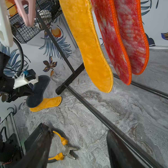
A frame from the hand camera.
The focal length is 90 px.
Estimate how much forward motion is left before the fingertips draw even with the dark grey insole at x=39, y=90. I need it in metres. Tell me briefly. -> About 0.330 meters along the axis.
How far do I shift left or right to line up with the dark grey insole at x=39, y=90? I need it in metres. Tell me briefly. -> Just about 0.198 meters left.
